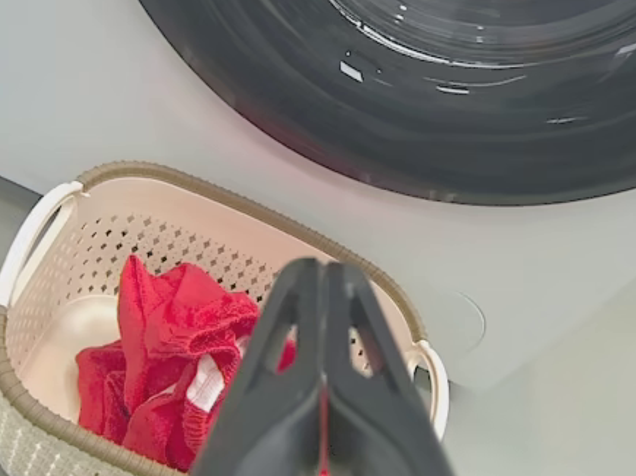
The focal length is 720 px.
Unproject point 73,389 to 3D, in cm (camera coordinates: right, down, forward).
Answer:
(-16.5, 10.2, 50.9)

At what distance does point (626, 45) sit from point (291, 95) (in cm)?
20.1

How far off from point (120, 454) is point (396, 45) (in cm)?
27.6

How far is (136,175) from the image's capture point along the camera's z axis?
50.0cm

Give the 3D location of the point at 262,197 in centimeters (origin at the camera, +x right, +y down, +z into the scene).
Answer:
(-4.2, -3.0, 55.1)

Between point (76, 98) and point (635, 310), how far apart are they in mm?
782

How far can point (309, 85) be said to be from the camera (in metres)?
0.439

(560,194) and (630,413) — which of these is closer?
(560,194)

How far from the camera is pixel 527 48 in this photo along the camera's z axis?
443mm

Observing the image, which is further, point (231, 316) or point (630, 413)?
point (630, 413)

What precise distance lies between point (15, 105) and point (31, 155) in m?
0.046

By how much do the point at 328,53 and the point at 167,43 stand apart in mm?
100

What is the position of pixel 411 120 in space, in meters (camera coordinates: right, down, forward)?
(0.058, -0.072, 0.443)

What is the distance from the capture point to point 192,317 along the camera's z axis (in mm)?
433

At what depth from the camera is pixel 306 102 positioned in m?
0.446

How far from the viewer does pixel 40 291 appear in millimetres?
464

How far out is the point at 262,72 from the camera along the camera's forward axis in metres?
0.437

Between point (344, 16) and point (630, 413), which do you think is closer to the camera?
point (344, 16)

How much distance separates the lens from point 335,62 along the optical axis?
0.431 m

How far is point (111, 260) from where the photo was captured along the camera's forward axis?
54.7cm

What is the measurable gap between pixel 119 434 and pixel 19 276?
0.115 metres
